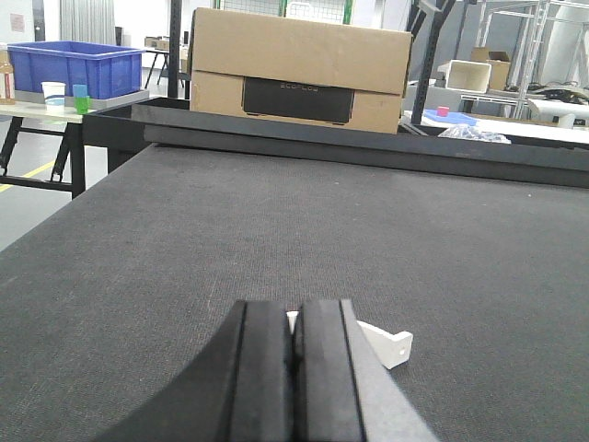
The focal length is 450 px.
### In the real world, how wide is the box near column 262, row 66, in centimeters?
21 centimeters

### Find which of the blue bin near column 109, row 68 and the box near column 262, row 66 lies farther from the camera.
The blue bin

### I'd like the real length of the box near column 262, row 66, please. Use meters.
0.45 meters

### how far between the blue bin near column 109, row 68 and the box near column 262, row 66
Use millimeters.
806 millimeters

